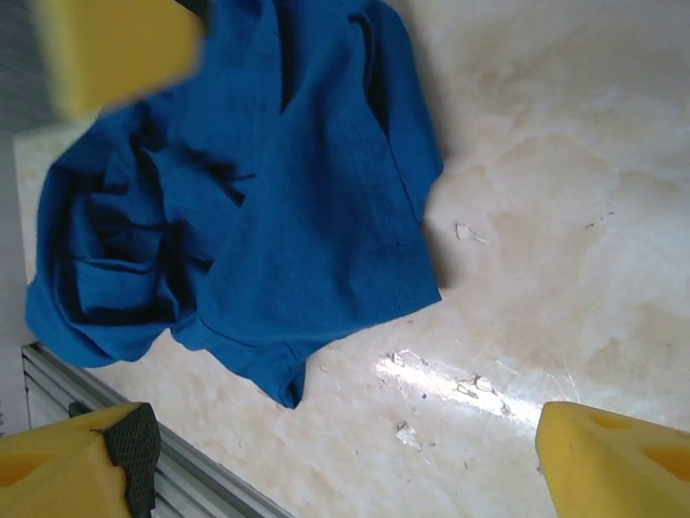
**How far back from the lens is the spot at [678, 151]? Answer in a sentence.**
From the lens, the spot at [678, 151] is about 14.5 cm away.

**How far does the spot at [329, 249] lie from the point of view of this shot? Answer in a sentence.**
In this image, the depth of the spot at [329, 249] is roughly 20.4 cm.

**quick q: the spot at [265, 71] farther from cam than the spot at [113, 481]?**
yes

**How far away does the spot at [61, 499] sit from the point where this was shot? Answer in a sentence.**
From the viewpoint of this photo, the spot at [61, 499] is 6.5 cm away.

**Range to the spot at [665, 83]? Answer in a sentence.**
The spot at [665, 83] appears at a camera distance of 14.5 cm.

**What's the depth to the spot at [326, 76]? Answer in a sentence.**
The camera sees the spot at [326, 76] at a depth of 20.2 cm.

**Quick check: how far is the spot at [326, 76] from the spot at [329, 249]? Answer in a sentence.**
The Euclidean distance from the spot at [326, 76] to the spot at [329, 249] measures 8.3 cm.

